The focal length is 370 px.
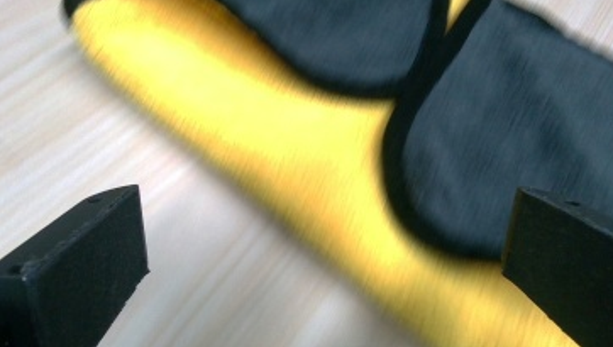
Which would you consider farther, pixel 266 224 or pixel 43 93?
pixel 43 93

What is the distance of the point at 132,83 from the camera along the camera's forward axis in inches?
6.06

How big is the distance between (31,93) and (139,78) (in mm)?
58

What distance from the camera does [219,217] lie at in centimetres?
14.3

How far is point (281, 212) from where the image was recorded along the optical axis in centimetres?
13.3

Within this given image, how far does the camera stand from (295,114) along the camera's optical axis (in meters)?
0.159

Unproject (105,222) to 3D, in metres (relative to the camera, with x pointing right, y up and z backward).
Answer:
(-0.038, -0.009, -0.068)

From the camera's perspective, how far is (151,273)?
130 millimetres

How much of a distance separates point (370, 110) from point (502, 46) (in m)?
0.083

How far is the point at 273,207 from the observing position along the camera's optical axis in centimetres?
13.4

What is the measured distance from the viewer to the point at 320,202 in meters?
0.130

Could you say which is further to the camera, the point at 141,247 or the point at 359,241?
the point at 359,241

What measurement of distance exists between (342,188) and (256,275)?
4.5cm

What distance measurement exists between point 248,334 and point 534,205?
95 mm

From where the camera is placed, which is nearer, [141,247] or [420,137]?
[141,247]

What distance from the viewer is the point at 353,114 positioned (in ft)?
0.538

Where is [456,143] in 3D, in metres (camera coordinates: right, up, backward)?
(0.063, 0.013, -0.157)

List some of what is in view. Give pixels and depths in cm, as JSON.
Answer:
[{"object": "cloth", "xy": [356, 131], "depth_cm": 15.9}]
